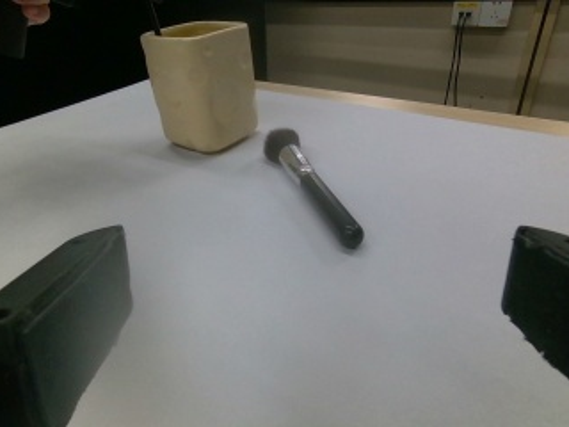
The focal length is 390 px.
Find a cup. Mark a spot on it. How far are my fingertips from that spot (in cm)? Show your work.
Where the fingertips would meet: at (310, 235), depth ~ 11.2 cm
Cup: at (198, 57), depth ~ 33.0 cm
Ahead = object depth - fingertip depth = 33.0 - 11.2 = 21.8 cm
Right of the fingertips ~ -7.9 cm
Down from the fingertips ~ -13.9 cm
Total distance = sqrt(ahead**2 + right**2 + down**2) = sqrt(21.8**2 + (-7.9)**2 + (-13.9)**2) = 27.0 cm
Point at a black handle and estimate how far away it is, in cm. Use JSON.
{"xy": [351, 233], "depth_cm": 24.2}
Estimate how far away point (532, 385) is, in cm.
16.4
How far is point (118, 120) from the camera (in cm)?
49.7
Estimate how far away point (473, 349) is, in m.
0.181
